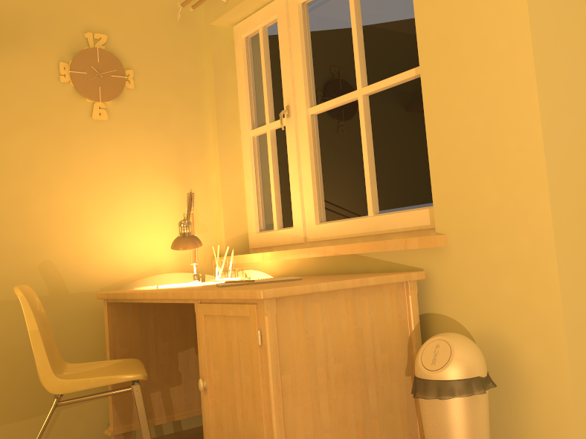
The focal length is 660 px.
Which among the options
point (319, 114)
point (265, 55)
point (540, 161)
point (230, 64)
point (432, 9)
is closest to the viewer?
point (540, 161)

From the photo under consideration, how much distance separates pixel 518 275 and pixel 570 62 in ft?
2.29

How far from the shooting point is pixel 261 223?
3488mm

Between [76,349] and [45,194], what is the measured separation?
72 cm

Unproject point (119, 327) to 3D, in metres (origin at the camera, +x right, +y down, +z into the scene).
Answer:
(-0.78, 0.49, 3.02)

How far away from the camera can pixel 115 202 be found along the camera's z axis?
127 inches

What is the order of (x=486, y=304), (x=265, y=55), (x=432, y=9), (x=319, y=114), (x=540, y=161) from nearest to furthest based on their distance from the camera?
(x=540, y=161)
(x=486, y=304)
(x=432, y=9)
(x=319, y=114)
(x=265, y=55)

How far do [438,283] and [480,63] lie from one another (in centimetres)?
76

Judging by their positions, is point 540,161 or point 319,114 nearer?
point 540,161

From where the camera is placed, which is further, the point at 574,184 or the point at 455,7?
the point at 455,7

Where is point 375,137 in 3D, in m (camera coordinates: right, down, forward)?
(0.35, -0.34, 2.74)

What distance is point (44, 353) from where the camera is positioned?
91.1 inches

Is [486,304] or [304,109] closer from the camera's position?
[486,304]

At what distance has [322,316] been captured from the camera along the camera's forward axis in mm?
2070

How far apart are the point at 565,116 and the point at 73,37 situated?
231 cm

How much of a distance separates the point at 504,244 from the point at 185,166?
6.25 feet

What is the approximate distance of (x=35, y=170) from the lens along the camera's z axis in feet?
9.96

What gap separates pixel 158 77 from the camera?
3424 mm

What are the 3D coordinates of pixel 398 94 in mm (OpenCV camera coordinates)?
(427, -503, 2623)

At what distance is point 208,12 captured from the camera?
3.57 m

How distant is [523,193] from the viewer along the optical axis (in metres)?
1.98

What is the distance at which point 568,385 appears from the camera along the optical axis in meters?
1.89

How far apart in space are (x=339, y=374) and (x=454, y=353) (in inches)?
14.9
